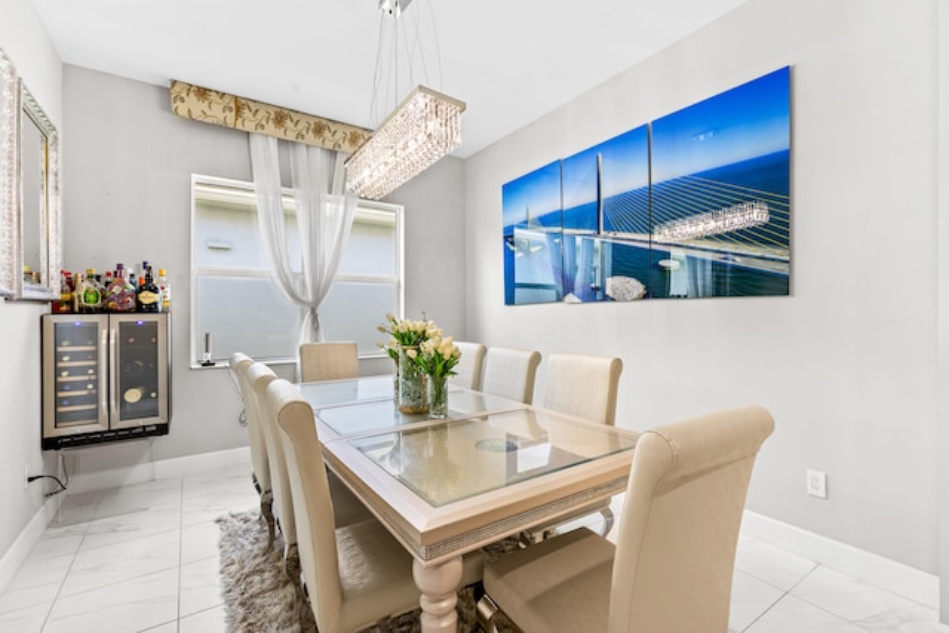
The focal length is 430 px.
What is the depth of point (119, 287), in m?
2.773
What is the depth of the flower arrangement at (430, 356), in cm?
188.1
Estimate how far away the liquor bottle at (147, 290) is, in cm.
287.5
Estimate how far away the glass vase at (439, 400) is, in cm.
193.4
